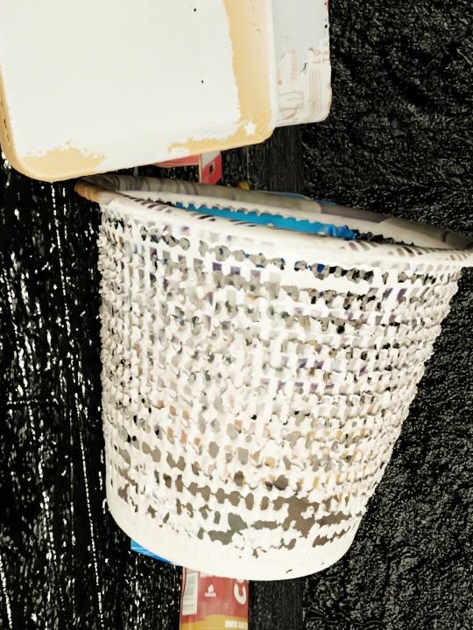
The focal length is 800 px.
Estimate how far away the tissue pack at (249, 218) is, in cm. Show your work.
Endpoints: (164, 202), (357, 235)
Actual span ≈ 14.8 cm
Span in the image = √((357 − 164)² + (235 − 202)²) = 196 px
Distance = focal length × actual span / span in the image = 800 × 14.8 / 196 = 60.4 cm
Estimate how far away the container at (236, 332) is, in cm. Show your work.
Endpoints: (132, 340), (319, 340)
Actual span ≈ 14.3 cm
Span in the image = 319 − 132 = 187 px
Distance = focal length × actual span / span in the image = 800 × 14.3 / 187 = 61.2 cm
